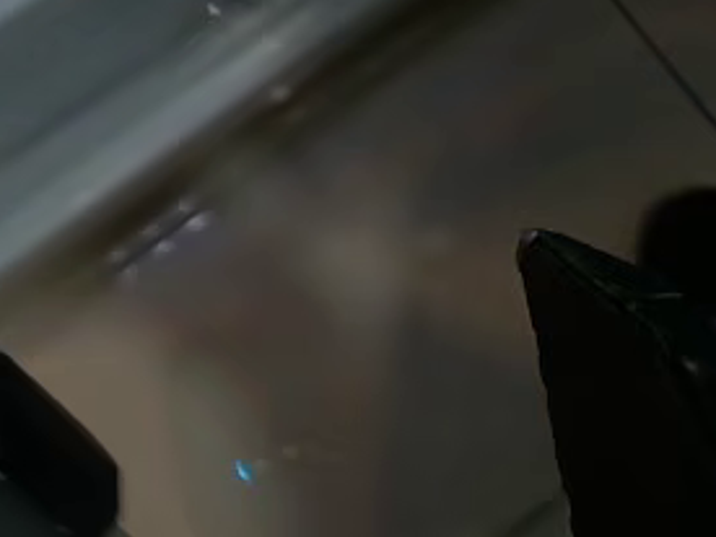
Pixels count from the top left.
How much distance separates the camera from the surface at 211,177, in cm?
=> ~53.8 centimeters.
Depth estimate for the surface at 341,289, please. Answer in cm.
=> ~55.0 centimeters.
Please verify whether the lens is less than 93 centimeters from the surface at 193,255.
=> Yes.
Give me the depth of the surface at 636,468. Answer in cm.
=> ~9.3 centimeters.
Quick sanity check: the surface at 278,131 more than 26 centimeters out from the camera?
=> Yes.
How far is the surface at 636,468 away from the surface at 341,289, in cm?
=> ~45.8 centimeters.
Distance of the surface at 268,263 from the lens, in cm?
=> ~54.1 centimeters.
